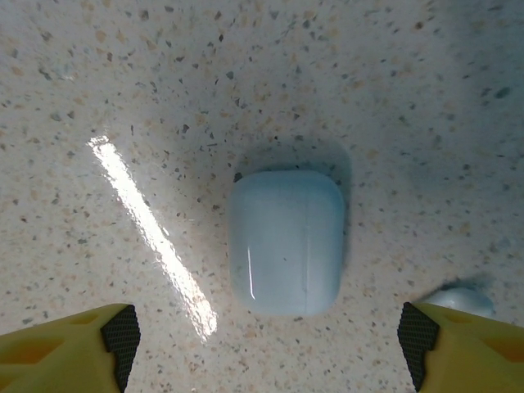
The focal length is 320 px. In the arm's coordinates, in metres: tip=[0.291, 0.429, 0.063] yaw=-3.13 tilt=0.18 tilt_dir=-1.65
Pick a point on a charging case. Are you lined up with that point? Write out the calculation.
Charging case: at (286, 241)
Going straight down, the gripper lands at: (266, 272)
Error right in the picture ≈ 0.007 m
Error up in the picture ≈ 0.013 m
Picture right, in the arm's axes = (cos(yaw), sin(yaw)) = (cos(-3.13), sin(-3.13)) = (-1.000, -0.012)
Picture up, in the arm's axes = (-sin(yaw), cos(yaw)) = (0.012, -1.000)
Move = error right × picture right + error up × picture up = 0.007 × (-1.000, -0.012) + 0.013 × (0.012, -1.000) = (-0.007, -0.013) m
Goal = tip + move = (0.291, 0.429) + (-0.007, -0.013) = (0.284, 0.416) m
Distance to move = √((-0.007)² + (-0.013)²) = 0.015 m
Lined up (within 0.02 m)? 0.015 < 0.02, so yes
